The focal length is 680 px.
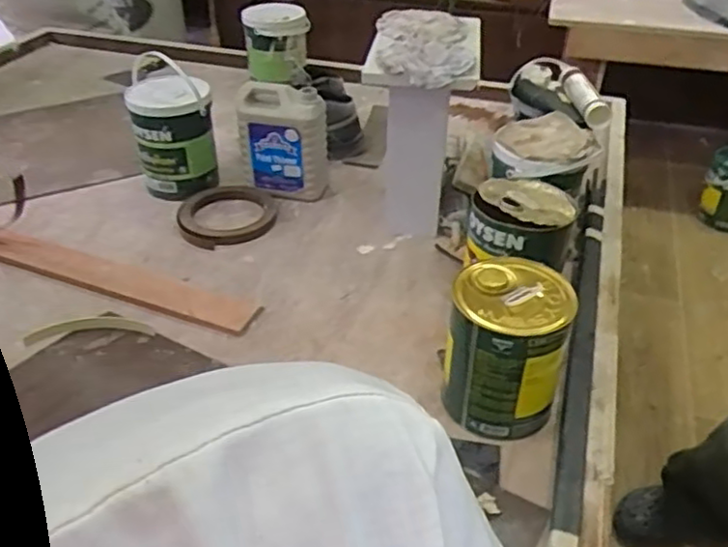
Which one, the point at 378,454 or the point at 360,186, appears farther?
the point at 360,186

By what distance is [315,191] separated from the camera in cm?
147.8

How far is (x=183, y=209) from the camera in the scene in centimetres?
145.5

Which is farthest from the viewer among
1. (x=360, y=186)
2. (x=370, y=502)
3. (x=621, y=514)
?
(x=360, y=186)

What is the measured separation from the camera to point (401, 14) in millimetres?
1346

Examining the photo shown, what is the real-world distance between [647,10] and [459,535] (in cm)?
210.7

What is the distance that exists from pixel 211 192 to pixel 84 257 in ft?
0.992

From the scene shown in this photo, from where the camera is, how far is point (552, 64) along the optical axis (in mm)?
1417

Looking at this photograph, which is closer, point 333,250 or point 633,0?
point 333,250

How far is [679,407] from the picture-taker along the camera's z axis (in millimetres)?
1457

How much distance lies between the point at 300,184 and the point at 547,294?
711 mm

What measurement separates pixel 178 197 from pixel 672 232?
1.341m

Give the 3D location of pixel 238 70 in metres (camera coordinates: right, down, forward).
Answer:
(-0.407, -0.657, 2.200)

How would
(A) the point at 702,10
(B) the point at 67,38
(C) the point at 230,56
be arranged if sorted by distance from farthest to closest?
1. (B) the point at 67,38
2. (C) the point at 230,56
3. (A) the point at 702,10

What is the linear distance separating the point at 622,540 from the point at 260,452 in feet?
3.960

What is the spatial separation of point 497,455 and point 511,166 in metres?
0.501

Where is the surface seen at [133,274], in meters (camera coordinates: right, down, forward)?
(-0.436, 0.003, 1.289)

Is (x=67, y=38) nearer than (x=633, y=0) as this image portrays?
No

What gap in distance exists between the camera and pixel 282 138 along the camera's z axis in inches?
54.96

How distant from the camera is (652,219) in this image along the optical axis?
79.84 inches

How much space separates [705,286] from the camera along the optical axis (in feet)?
5.697

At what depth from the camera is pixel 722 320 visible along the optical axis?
1618mm

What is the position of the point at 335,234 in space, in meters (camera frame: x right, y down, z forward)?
(-0.058, -0.080, 1.388)
